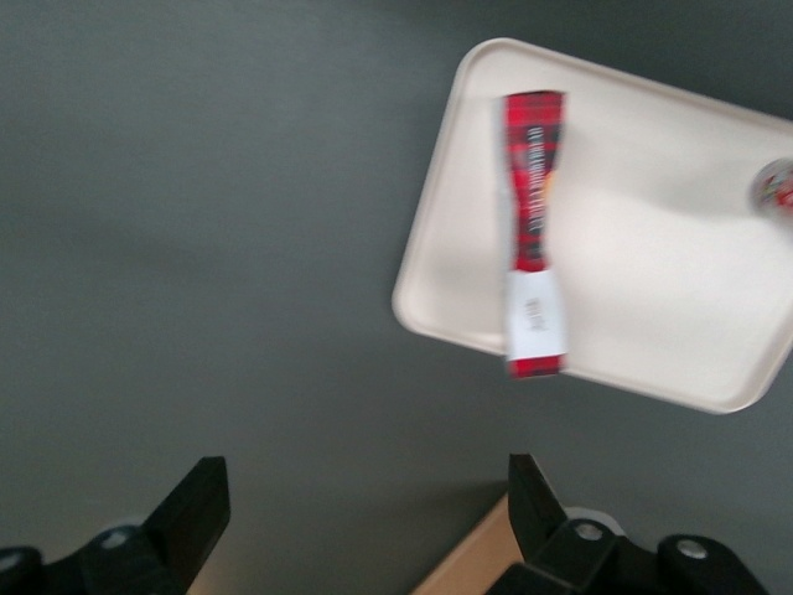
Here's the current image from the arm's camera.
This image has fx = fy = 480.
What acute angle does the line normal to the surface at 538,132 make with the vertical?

22 deg

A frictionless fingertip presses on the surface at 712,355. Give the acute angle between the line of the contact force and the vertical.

1 deg

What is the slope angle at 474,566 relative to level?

89 deg

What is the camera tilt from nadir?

19 deg

